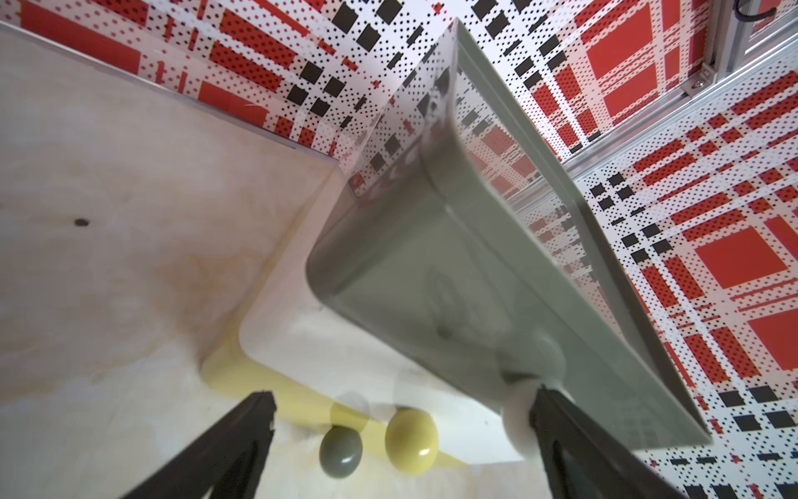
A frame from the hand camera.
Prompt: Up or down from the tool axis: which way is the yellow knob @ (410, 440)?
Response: To aim directly at the yellow knob @ (410, 440), the end effector must shift, in its own frame, down.

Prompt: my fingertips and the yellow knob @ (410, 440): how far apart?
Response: Distance from the claw tips to the yellow knob @ (410, 440) is estimated at 0.063 m.

